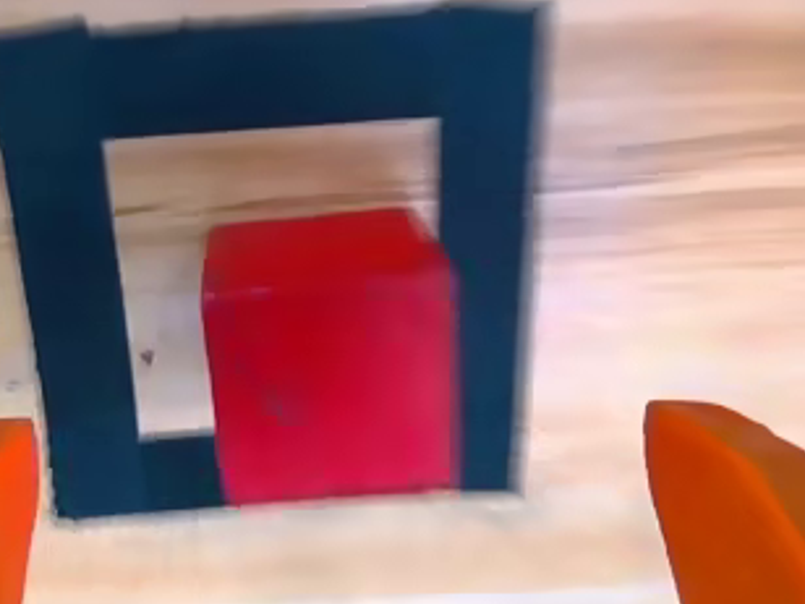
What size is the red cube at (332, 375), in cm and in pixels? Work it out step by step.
Real size: about 5.3 cm
Opposite edges: (322, 216), (340, 495)
Size in the image = sqrt((340 - 322)^2 + (495 - 216)^2) = 280 px
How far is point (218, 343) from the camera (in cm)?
16.6
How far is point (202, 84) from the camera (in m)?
0.19
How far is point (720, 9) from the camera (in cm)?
18.4
